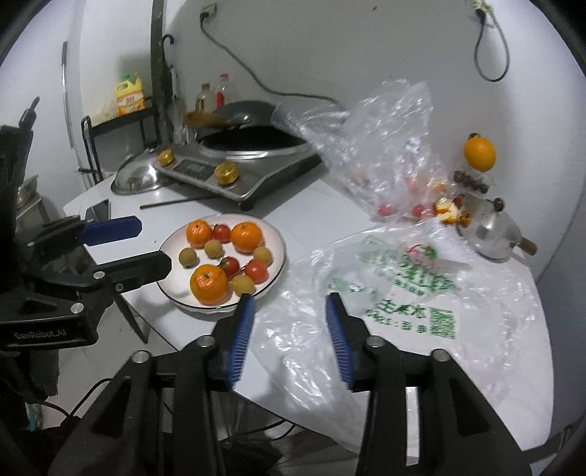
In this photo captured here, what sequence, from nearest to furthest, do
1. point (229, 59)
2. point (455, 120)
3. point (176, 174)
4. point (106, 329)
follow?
point (176, 174)
point (455, 120)
point (229, 59)
point (106, 329)

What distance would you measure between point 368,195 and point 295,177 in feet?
0.611

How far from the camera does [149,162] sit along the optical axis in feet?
1.776

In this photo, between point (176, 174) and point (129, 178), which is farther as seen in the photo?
point (129, 178)

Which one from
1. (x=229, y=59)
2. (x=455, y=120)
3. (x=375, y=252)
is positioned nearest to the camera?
(x=375, y=252)

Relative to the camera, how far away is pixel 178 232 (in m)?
0.317

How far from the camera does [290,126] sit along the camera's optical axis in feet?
1.598

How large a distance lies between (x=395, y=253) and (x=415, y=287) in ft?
0.193

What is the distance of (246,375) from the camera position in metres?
0.190

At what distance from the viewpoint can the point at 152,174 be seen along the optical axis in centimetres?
54.3

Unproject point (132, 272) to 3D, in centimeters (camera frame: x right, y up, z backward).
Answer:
(-9.0, -1.9, -10.6)

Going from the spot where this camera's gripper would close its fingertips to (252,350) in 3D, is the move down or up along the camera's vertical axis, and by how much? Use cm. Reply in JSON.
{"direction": "down", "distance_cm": 8.0}

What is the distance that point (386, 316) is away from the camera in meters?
0.248

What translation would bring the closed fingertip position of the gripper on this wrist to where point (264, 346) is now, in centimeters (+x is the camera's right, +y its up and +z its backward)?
(-2.7, -7.6, -8.8)

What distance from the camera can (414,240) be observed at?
27.8 centimetres

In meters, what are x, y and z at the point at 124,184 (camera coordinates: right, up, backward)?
(-0.487, 0.162, -0.519)

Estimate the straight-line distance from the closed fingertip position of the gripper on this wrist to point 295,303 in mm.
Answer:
137

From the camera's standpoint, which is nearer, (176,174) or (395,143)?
(395,143)

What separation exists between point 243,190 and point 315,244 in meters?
0.142

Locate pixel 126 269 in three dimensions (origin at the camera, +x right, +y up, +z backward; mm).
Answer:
(-93, -17, -104)

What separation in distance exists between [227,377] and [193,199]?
1.502ft

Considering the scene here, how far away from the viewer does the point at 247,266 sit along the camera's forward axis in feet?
0.897

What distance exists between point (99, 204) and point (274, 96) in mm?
661

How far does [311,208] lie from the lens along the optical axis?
1.438 ft

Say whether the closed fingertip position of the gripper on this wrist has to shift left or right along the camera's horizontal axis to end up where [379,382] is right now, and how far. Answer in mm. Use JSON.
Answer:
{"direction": "right", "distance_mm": 27}

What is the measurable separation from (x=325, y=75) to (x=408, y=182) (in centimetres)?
47.1

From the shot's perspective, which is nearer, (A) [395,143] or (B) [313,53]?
(A) [395,143]
